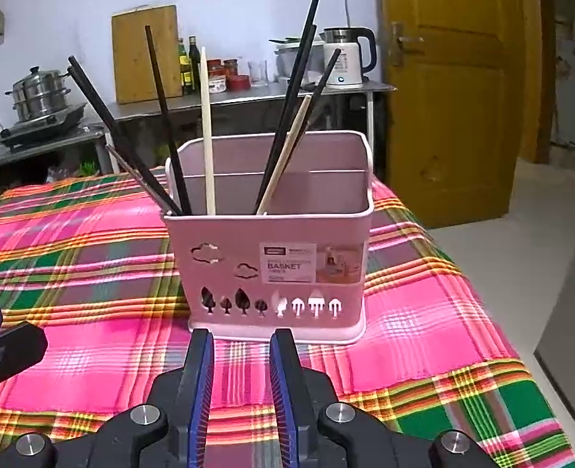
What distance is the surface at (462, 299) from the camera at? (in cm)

In this image, the depth of the surface at (462, 299) is roughly 30.2 centimeters.

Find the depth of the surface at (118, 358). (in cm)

The depth of the surface at (118, 358) is 27.0 centimeters.

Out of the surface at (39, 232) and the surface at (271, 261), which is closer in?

Comparing the surface at (39, 232) with the surface at (271, 261), the nearer to the camera is the surface at (271, 261).

